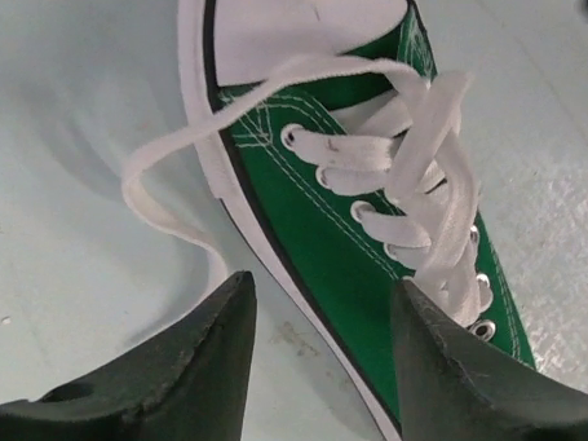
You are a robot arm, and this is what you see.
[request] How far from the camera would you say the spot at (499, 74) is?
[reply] Somewhere near 249 mm.
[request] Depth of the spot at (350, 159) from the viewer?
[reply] Roughly 172 mm.
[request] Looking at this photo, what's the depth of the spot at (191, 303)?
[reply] Estimated at 220 mm.
